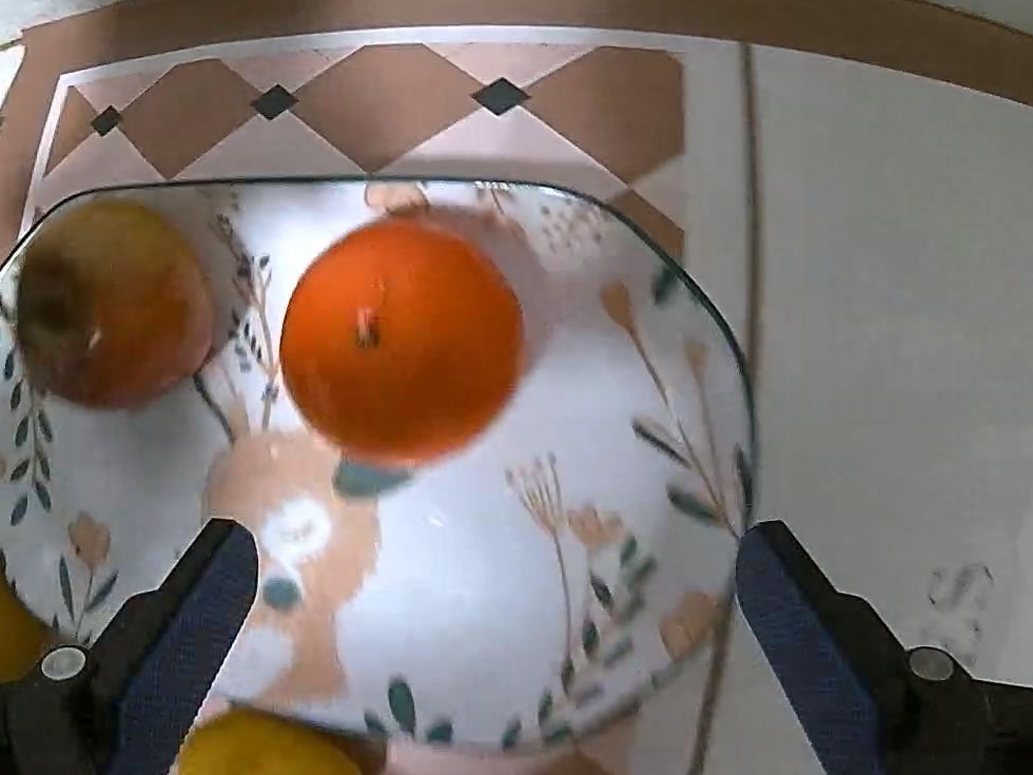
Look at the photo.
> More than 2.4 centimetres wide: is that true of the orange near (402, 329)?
yes
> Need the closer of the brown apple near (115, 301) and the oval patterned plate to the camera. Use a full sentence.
When the brown apple near (115, 301) and the oval patterned plate are compared by distance to the camera, the closer is the brown apple.
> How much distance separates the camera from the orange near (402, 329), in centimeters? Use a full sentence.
The distance from the camera to the orange near (402, 329) is 14 centimetres.
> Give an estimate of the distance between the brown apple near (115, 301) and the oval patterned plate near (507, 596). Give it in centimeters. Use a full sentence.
Measured point to point, the brown apple near (115, 301) and the oval patterned plate near (507, 596) are 14 centimetres apart.
